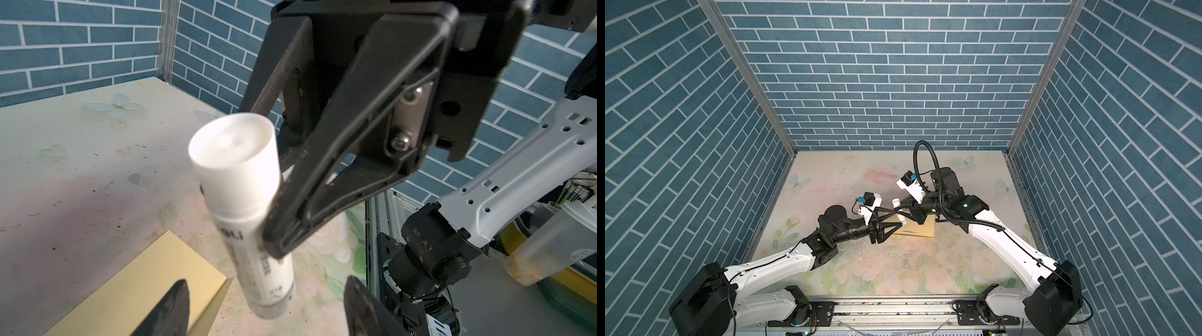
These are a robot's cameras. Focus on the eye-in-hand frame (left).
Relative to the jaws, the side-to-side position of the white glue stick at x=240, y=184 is 6 millimeters left.
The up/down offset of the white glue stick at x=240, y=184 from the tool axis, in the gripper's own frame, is 54 millimeters up.
